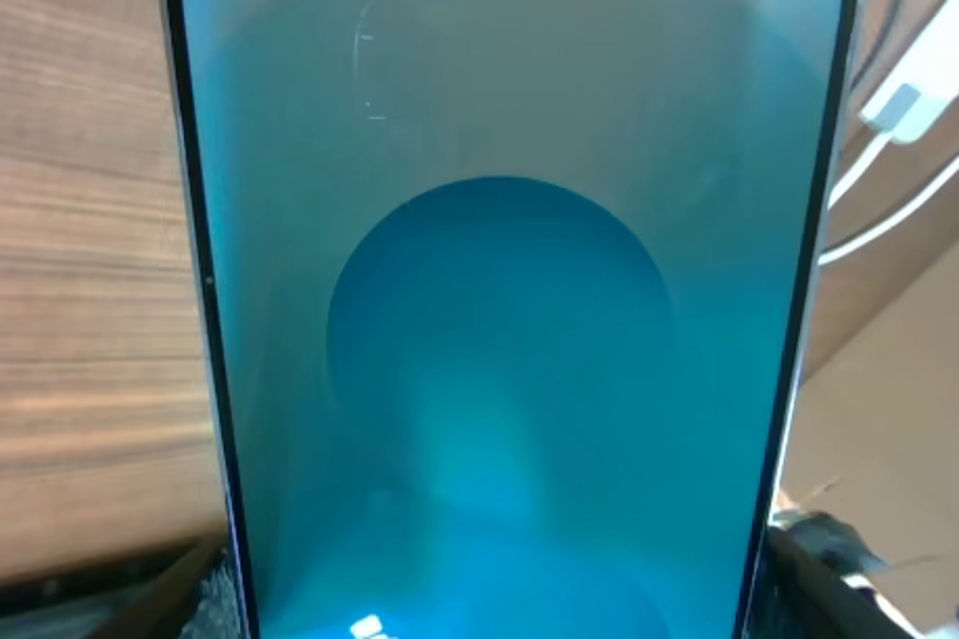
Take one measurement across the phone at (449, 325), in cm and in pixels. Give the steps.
Actual size ≈ 6.8 cm
Endpoints: (205, 325), (801, 325)
Apparent size = 801 - 205 = 596 px
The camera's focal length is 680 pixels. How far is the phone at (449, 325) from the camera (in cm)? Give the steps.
Depth = focal length × actual size / apparent size = 680 × 6.8 / 596 = 7.8 cm
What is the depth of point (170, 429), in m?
0.292
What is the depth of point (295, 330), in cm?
7.6
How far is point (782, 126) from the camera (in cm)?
7.1
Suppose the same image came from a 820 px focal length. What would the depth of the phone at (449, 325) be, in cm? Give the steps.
Depth = focal length × actual size / apparent size = 820 × 6.8 / 596 = 9.4 cm
